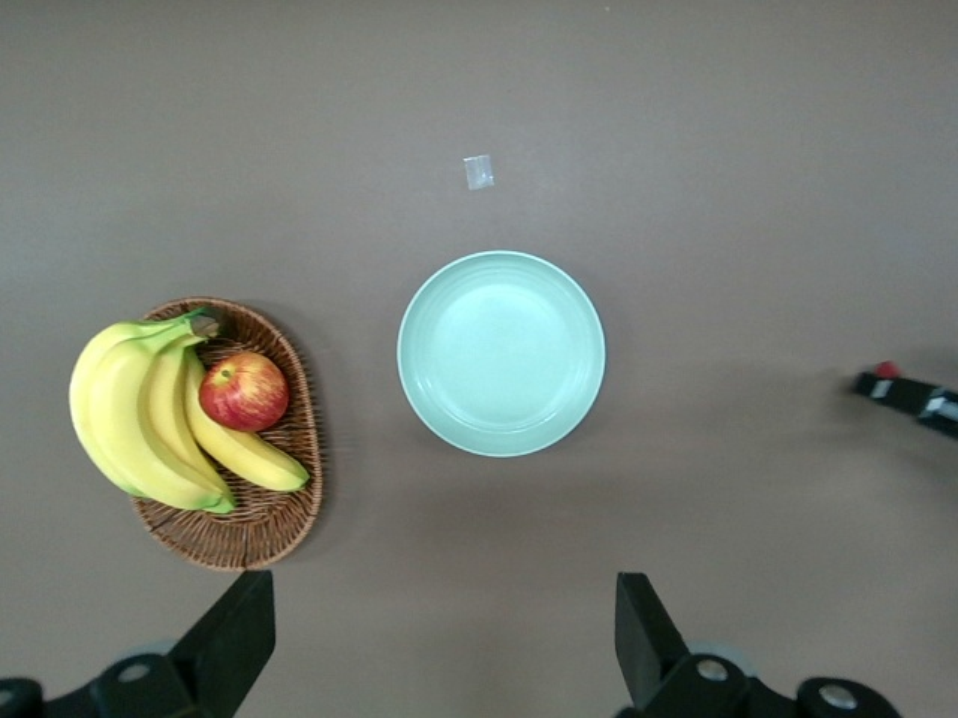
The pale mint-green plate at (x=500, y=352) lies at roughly 0.570 m from the camera.
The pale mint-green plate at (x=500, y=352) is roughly 0.196 m across.
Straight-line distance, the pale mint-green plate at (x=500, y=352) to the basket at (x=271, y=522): 0.295 m.
